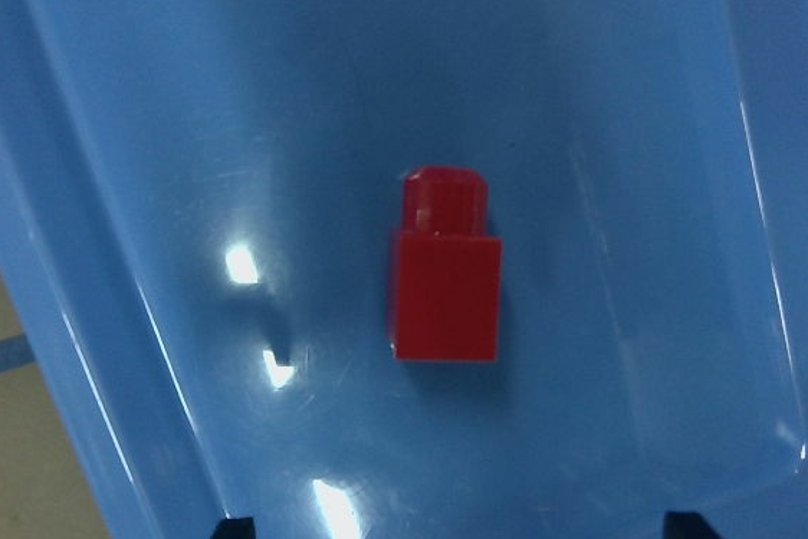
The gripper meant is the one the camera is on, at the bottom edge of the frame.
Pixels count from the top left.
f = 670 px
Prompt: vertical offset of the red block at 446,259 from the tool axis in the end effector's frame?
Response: 0.062 meters up

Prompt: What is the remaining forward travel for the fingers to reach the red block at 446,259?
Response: 0.043 meters

